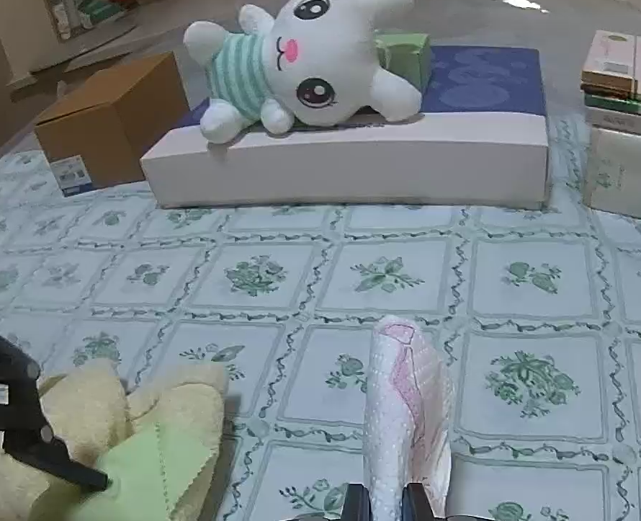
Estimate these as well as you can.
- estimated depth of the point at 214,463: 25.7 centimeters
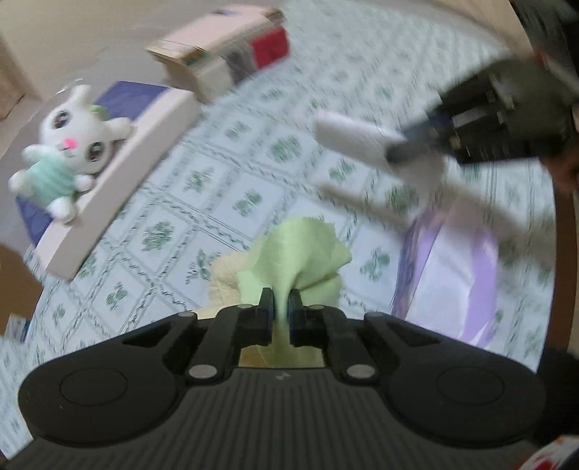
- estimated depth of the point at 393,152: 19.7 centimeters
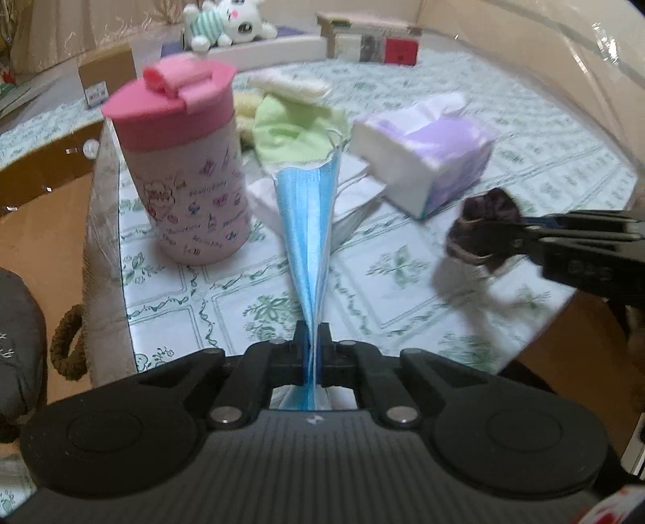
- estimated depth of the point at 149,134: 14.1 centimeters
